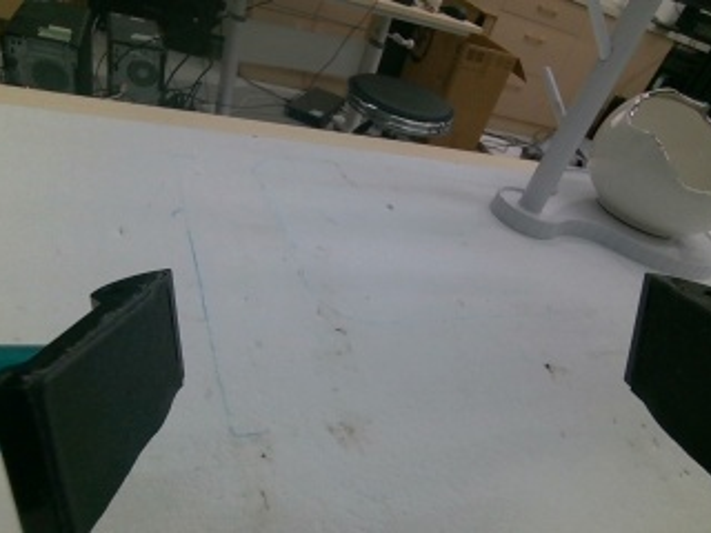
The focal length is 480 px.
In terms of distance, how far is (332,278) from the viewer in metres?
0.268

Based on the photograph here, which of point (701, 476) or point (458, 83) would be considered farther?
point (458, 83)

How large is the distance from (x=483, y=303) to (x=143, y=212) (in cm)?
20.4

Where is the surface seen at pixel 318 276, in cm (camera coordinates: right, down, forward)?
(-2.0, 0.6, 26.7)

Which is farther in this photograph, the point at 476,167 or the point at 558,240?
the point at 476,167

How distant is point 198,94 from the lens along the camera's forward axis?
6.693 feet

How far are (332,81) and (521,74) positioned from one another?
3.616ft

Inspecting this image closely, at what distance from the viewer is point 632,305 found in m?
0.352

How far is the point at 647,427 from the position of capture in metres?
0.247

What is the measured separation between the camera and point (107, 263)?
0.745 ft

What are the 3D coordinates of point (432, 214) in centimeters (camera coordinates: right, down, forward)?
(5.9, -4.0, 37.2)

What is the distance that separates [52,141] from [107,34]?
1688 millimetres

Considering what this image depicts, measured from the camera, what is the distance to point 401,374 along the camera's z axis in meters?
0.225

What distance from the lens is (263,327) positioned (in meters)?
0.224

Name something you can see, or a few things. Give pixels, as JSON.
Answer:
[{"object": "white eggshell-shaped bowl", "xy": [669, 165]}]

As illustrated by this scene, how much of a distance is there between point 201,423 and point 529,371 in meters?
0.168

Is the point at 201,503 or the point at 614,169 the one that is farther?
the point at 614,169

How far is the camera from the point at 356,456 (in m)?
0.183
